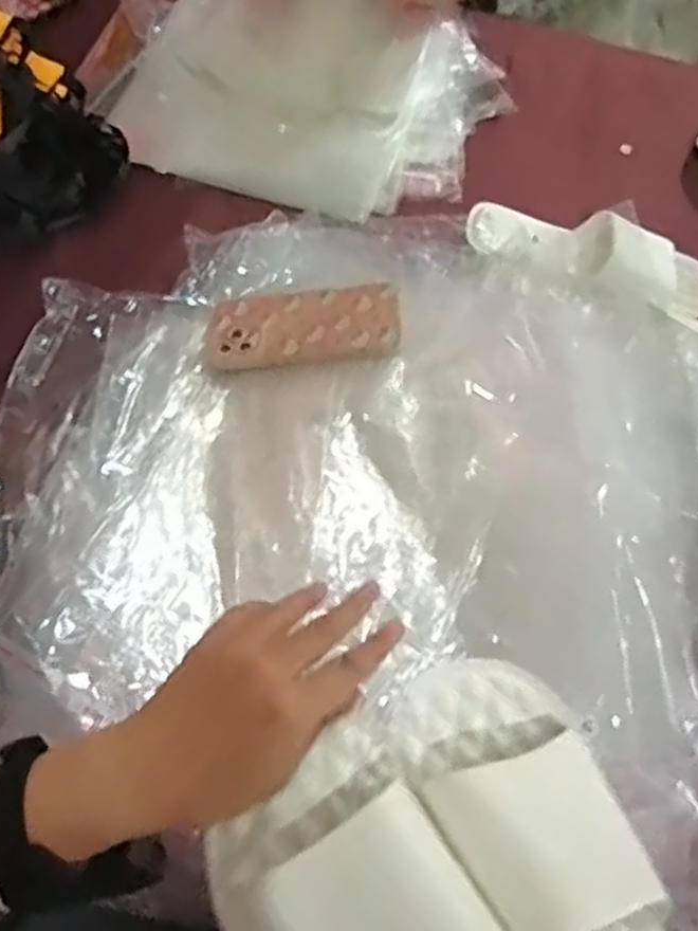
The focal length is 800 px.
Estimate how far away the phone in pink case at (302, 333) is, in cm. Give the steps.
Opposite edges: (204, 338), (401, 318)
Actual size: about 16.8 cm
Size in the image = sqrt((401 - 204)^2 + (338 - 318)^2) = 198 px
Distance from the camera = focal length * actual size / size in the image = 800 * 16.8 / 198 = 67.9 cm
